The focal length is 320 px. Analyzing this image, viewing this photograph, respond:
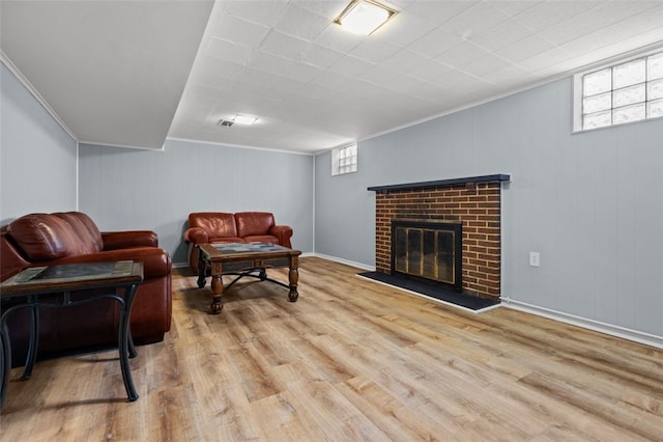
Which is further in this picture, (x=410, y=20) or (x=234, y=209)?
(x=234, y=209)

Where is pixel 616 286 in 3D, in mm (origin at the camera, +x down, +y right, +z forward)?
(514, 2230, 2465)

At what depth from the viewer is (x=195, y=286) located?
3.91 metres

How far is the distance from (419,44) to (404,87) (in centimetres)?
82

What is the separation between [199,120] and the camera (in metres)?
4.27

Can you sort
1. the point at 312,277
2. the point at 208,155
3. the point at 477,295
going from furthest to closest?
the point at 208,155
the point at 312,277
the point at 477,295

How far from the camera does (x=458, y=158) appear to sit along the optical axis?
12.1 feet

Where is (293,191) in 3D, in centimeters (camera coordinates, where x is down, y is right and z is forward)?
(-60, -77, 641)

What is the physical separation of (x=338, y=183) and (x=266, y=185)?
1.40 metres

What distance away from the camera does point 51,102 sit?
2.82 m

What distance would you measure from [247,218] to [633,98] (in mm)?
5039

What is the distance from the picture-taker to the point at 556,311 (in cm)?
280

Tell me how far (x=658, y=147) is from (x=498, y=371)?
201 cm

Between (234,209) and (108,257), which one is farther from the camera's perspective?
(234,209)

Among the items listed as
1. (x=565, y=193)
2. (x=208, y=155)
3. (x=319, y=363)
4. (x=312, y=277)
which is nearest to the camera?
(x=319, y=363)

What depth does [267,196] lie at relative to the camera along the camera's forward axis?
6.11 m

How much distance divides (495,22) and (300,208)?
488 cm

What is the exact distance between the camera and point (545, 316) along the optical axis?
2850mm

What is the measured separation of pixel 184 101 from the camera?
3484 mm

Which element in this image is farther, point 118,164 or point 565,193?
point 118,164

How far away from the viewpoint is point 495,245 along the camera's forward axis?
3234mm

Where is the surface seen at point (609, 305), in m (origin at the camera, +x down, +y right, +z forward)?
(0.67, 2.20, 2.49)

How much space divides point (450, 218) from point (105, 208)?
4953 millimetres
